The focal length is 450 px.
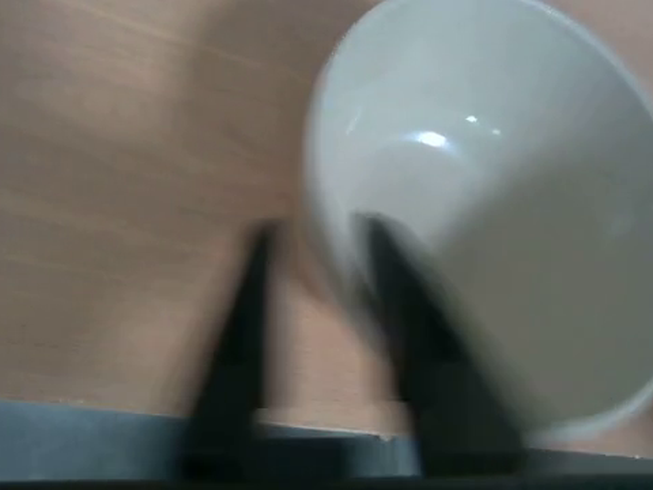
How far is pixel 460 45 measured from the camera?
0.144 m

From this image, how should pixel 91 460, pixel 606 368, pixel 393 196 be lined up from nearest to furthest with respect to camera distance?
pixel 606 368 < pixel 393 196 < pixel 91 460

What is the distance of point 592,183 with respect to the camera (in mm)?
155

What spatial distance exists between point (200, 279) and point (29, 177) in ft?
0.227

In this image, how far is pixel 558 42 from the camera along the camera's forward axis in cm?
14.3

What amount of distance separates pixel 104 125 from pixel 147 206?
36mm

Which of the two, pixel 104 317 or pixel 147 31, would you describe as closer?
pixel 104 317

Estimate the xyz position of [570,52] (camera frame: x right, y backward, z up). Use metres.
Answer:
(0.075, -0.144, 0.060)

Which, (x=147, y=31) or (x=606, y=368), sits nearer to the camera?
(x=606, y=368)

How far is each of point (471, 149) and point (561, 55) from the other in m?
0.038

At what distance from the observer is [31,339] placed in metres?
0.133

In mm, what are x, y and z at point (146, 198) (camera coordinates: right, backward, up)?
(-67, -160, 17)

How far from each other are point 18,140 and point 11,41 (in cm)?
4.1

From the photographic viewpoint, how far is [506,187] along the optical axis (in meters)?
0.166

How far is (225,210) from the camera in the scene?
17.1 centimetres

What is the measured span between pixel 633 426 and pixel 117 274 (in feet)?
0.806

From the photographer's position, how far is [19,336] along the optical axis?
13.2cm

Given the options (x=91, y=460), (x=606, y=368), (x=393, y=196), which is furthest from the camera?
(x=91, y=460)

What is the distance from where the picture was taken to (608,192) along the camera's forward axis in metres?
0.152

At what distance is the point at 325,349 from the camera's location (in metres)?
0.171

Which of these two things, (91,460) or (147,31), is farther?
(91,460)

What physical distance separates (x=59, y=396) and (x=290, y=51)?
6.71 inches

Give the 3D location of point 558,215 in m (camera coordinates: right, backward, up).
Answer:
(0.080, -0.160, 0.010)
